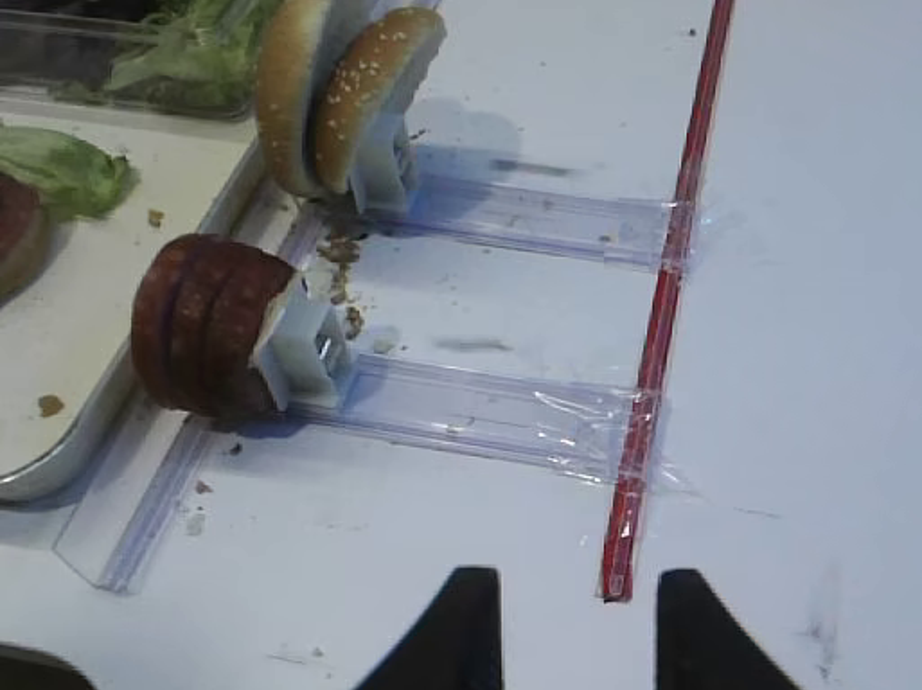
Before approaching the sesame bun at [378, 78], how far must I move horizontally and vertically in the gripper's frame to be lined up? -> In the gripper's frame, pointing the fingers straight at the sesame bun at [378, 78] calls for a shift of 0.073 m to the left and 0.063 m up.
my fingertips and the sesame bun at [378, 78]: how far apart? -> The fingertips are 0.268 m from the sesame bun at [378, 78].
